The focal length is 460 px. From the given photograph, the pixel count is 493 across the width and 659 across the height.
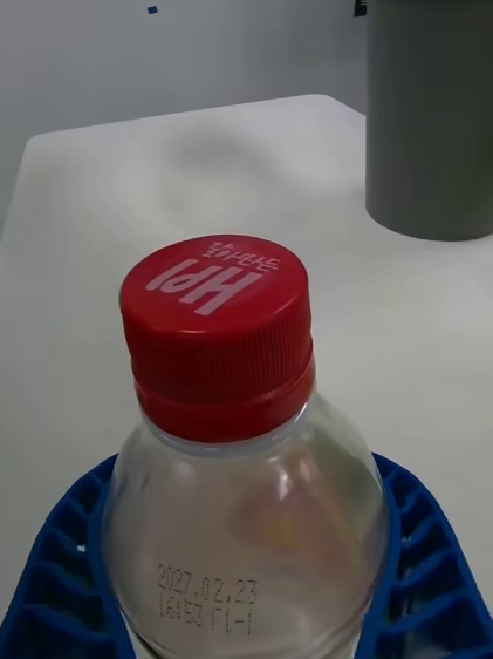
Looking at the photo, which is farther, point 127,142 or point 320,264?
point 127,142

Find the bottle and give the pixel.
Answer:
(240, 525)

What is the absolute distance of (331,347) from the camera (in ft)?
1.218

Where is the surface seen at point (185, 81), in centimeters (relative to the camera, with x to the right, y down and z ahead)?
(-22.4, -91.2, 166.0)

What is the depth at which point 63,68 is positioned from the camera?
4.945 feet

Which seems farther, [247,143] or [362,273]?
[247,143]

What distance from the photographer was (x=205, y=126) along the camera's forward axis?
2.755 ft

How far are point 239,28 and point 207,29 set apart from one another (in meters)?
0.117

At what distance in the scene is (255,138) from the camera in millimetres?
766

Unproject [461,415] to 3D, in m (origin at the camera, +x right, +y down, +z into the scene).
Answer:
(0.146, 0.058, 0.312)

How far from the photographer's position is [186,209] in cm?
57.7

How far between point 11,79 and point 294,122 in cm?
116.9

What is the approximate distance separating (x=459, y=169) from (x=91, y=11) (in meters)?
1.511

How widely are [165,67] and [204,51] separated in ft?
0.498

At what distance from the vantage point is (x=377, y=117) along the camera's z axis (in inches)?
17.75

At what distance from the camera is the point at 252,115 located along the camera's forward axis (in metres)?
0.876

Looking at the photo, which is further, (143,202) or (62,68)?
(62,68)

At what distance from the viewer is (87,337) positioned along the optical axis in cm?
39.1
